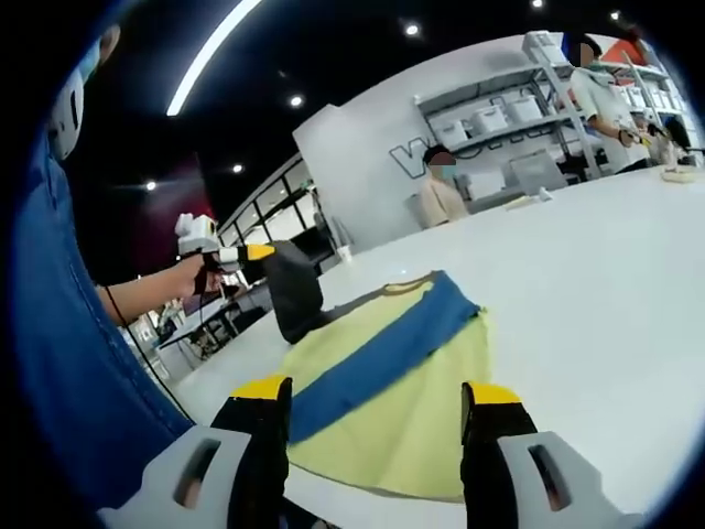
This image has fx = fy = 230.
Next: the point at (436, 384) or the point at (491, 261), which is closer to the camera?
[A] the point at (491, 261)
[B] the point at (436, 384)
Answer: B
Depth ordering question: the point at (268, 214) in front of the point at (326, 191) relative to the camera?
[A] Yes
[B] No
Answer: B
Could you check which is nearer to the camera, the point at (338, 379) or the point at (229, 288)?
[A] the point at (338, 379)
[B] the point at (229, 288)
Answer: A
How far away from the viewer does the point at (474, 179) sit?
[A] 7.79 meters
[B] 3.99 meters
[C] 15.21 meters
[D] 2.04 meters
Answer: D
